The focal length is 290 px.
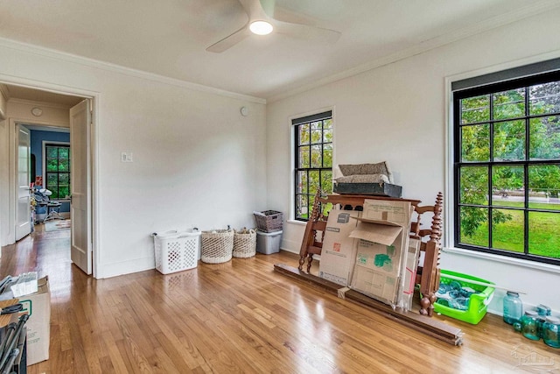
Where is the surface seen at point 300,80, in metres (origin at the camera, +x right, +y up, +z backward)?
(0.29, 1.50, -4.07)

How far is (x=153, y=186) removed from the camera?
3.84 metres

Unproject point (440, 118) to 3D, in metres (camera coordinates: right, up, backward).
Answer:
(1.58, 0.67, -2.86)

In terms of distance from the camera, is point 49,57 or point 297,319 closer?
point 297,319

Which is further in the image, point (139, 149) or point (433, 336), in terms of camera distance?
point (139, 149)

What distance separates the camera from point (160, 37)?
9.13 feet

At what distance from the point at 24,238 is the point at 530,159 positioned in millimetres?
7910

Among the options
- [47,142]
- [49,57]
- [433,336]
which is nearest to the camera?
[433,336]

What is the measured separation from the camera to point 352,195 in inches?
126

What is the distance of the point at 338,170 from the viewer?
384 centimetres

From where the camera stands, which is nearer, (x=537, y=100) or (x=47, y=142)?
(x=537, y=100)

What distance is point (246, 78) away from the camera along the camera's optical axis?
396 cm

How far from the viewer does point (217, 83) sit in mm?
4164

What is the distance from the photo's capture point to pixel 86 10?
92.2 inches

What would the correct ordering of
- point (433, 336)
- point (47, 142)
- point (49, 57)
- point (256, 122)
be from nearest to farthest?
point (433, 336)
point (49, 57)
point (256, 122)
point (47, 142)

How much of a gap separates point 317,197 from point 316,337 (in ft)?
5.79

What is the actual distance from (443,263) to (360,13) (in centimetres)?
242

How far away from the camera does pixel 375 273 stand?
2715mm

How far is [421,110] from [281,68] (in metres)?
1.72

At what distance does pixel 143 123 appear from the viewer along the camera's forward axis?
3734 mm

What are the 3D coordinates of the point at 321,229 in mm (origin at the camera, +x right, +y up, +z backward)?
(496, -501, -3455)

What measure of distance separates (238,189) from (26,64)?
2.91 m

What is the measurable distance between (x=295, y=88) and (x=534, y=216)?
10.7ft
